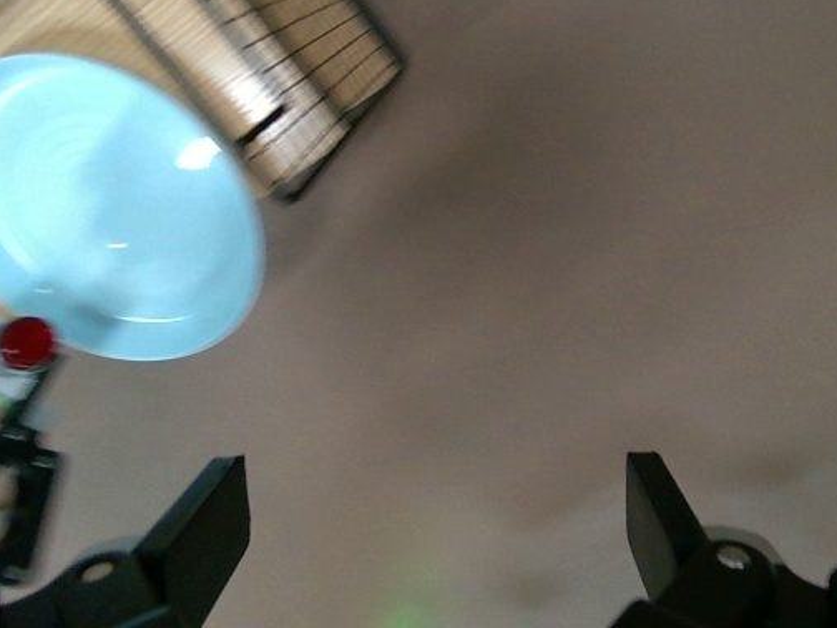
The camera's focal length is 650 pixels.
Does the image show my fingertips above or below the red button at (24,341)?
below

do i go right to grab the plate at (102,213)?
no

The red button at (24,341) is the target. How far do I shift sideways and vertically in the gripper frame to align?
246 mm left and 25 mm down

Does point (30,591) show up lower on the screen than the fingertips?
yes

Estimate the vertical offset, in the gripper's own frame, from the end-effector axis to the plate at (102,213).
48 mm up

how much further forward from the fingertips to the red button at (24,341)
197 mm

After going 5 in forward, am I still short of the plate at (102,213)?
yes

